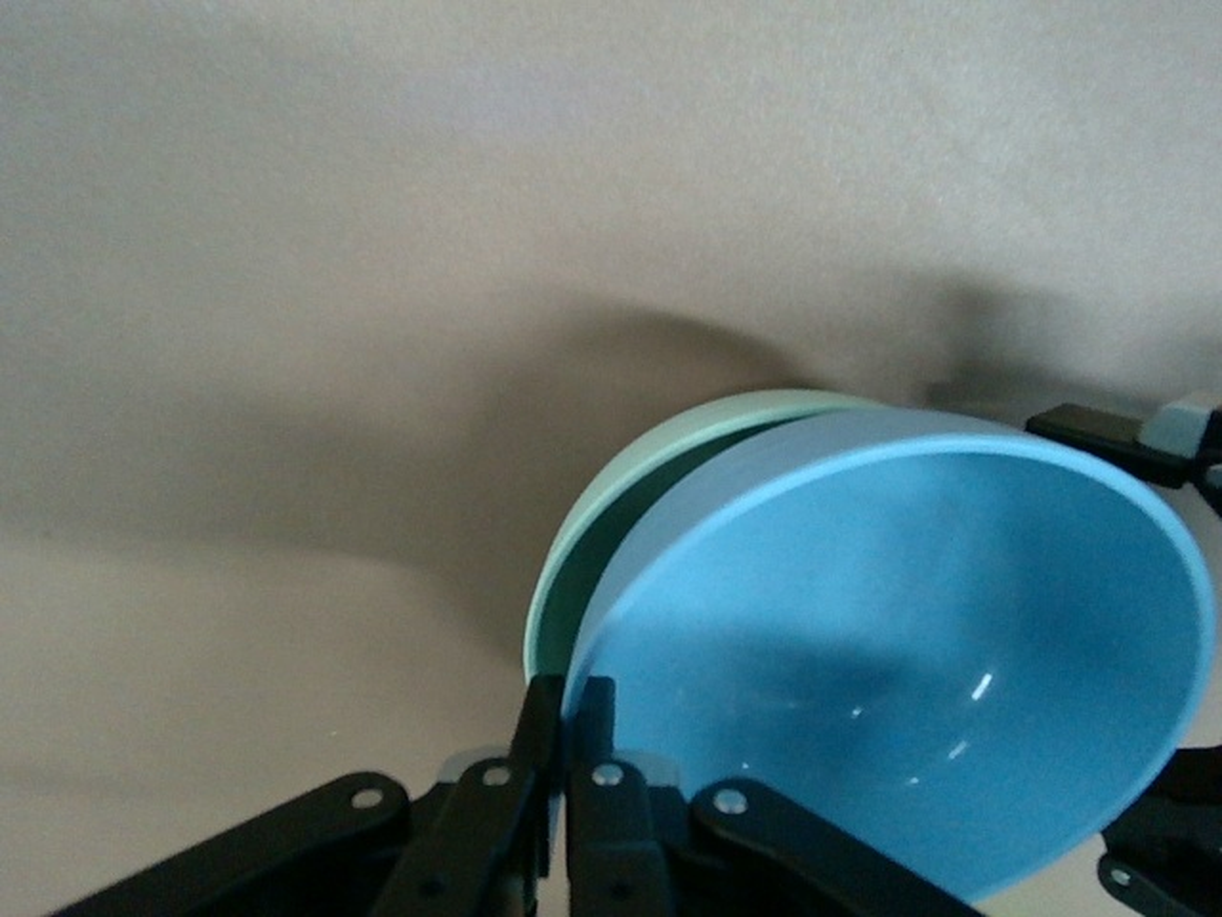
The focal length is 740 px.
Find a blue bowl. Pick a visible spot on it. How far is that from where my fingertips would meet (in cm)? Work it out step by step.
Where the fingertips would meet: pixel (570, 746), depth ≈ 16.4 cm
Blue bowl: pixel (927, 621), depth ≈ 19.0 cm
Forward = object depth - fingertip depth = 19.0 - 16.4 = 2.6 cm
Right of the fingertips ≈ 9.0 cm
Down from the fingertips ≈ -2.2 cm
Total distance = √(forward² + right² + down²) = √(2.6² + 9.0² + (-2.2)²) = 9.6 cm
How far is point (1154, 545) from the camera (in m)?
0.140
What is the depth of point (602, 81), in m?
0.175
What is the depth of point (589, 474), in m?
0.220
